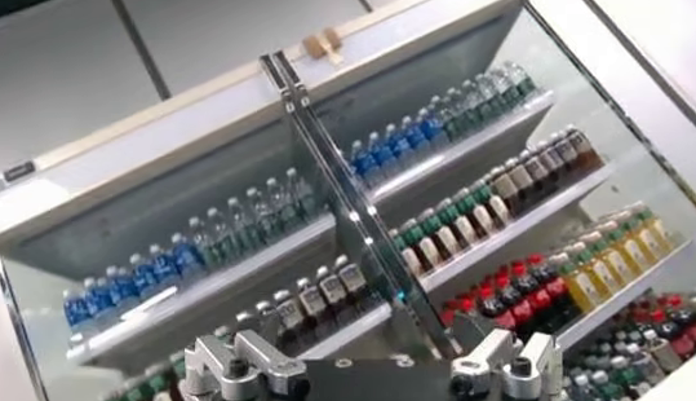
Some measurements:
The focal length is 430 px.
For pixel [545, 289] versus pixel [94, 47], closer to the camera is pixel [545, 289].
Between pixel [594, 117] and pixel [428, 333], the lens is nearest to pixel [428, 333].
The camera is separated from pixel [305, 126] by 4.7 feet.
